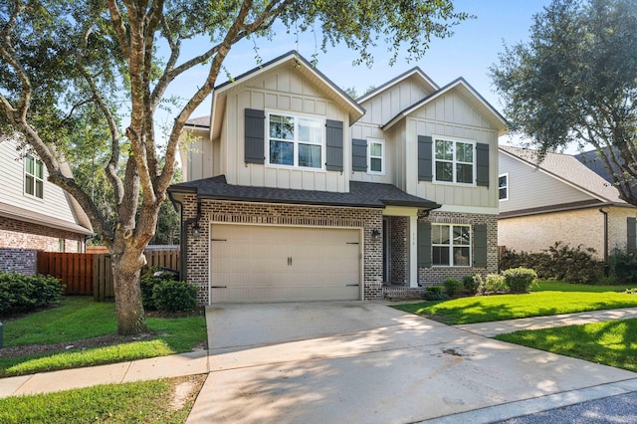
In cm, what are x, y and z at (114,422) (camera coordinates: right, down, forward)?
(-196, 203, 375)

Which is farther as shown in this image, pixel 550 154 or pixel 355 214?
pixel 550 154

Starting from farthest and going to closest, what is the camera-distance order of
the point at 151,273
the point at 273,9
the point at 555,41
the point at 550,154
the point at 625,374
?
the point at 550,154 > the point at 555,41 > the point at 151,273 > the point at 273,9 > the point at 625,374

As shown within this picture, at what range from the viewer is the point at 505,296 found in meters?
12.1

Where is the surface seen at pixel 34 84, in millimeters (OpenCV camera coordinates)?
(-6937, -3122, 9500)

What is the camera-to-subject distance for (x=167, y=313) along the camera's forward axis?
9281 millimetres

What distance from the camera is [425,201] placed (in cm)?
1250

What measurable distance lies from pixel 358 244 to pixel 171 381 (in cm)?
772

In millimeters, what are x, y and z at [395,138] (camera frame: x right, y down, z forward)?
(2807, -2663, 14164)

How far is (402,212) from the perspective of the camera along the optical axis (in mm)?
12734

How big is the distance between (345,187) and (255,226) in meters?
3.09

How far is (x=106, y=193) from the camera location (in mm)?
32812

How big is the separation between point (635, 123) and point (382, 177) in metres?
8.43

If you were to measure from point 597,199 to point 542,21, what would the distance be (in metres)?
8.12

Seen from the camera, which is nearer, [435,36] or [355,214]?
[435,36]

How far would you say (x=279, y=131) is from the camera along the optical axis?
37.6 ft

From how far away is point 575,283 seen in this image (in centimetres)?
1700

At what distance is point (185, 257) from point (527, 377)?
8.10m

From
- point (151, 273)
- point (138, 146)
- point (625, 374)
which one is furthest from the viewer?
point (151, 273)

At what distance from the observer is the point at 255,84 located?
37.0 ft

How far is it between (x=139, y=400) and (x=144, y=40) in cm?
605

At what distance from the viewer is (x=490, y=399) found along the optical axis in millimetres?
4277
